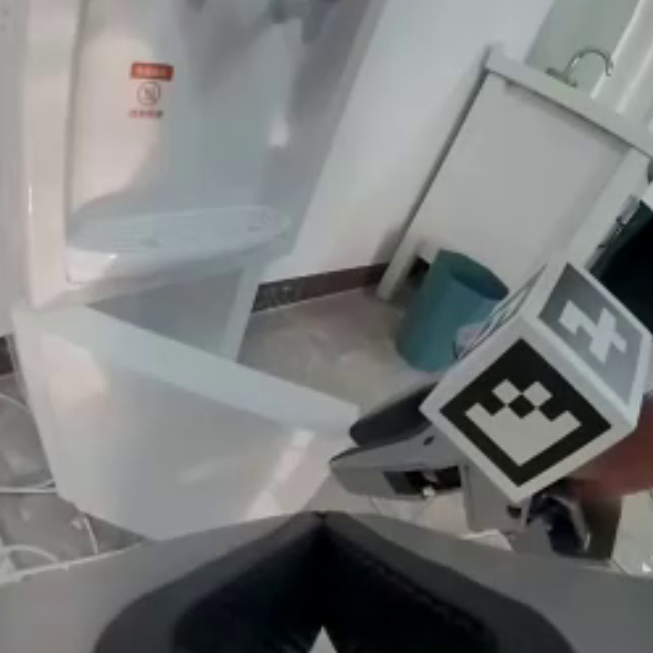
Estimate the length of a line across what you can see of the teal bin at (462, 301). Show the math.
Physical span ≈ 35.4 cm
Edge pixels: (403, 360), (480, 263)
Span in the image = √((480 − 403)² + (360 − 263)²) = 124 px
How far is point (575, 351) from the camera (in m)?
0.14
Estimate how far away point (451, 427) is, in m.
0.17
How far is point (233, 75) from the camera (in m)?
0.31
